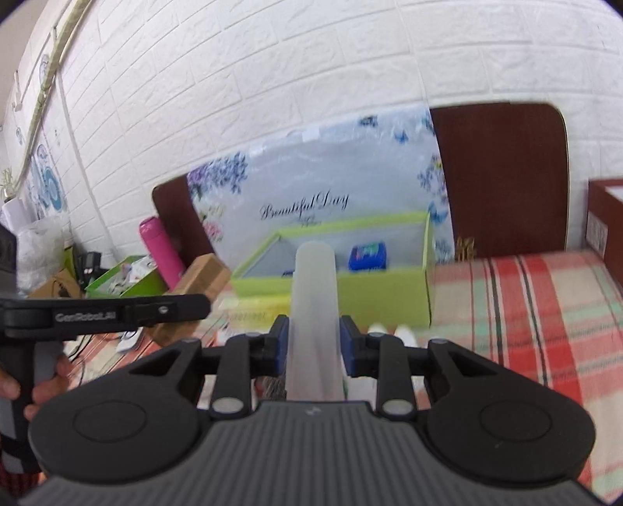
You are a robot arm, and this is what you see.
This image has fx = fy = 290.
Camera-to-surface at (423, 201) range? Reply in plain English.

From where the picture was taken, the surface at (423, 201) is about 417 mm away.

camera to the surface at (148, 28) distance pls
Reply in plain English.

The surface at (148, 28) lies at roughly 431 mm from the camera.

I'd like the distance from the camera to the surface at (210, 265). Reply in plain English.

The camera is separated from the surface at (210, 265) by 212 mm.

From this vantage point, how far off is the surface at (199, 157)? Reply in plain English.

The surface at (199, 157) sits 558 mm from the camera.

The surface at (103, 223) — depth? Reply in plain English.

The estimated depth of the surface at (103, 223) from the camera is 845 mm.

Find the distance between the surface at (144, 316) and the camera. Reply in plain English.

The surface at (144, 316) has a depth from the camera of 135 mm.

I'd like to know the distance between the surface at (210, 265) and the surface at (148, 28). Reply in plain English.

The direct distance between the surface at (210, 265) and the surface at (148, 28) works out to 637 mm.

